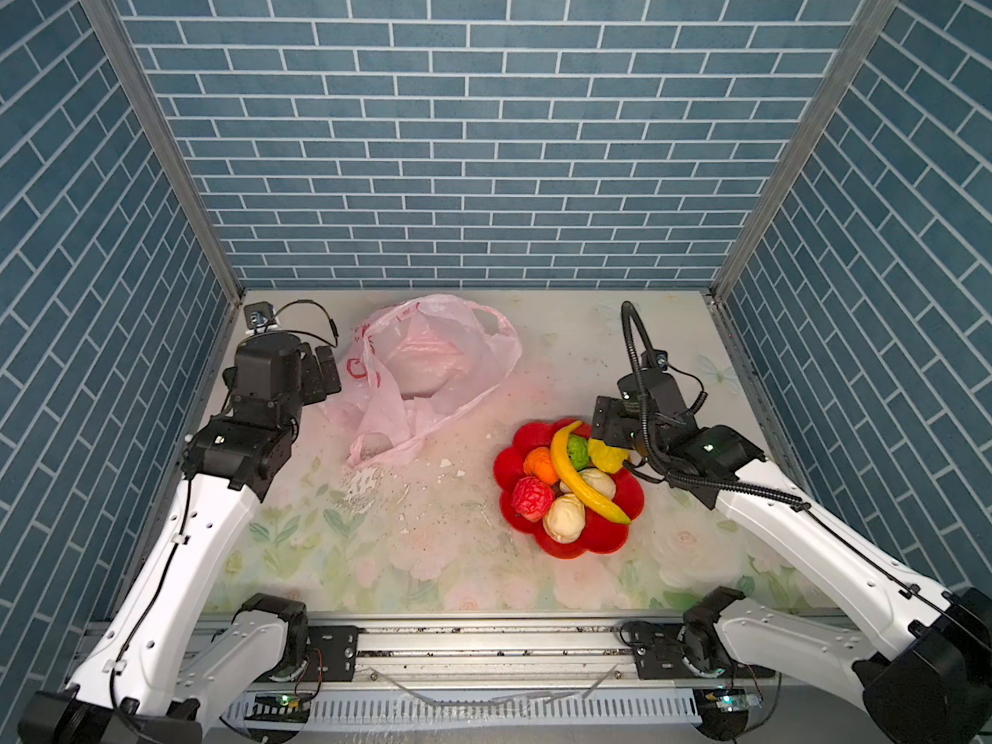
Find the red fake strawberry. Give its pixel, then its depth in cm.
(531, 496), 83.3 cm
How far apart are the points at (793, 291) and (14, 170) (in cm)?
128.2
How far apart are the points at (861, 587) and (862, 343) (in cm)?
54.8
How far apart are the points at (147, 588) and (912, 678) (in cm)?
61.2
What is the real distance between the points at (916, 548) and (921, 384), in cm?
23.9
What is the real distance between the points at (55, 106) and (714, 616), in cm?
112.5
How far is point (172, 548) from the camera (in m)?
0.438
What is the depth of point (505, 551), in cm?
85.2
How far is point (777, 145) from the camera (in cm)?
98.8
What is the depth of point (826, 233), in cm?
92.4
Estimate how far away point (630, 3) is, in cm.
79.6
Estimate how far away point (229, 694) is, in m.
0.530
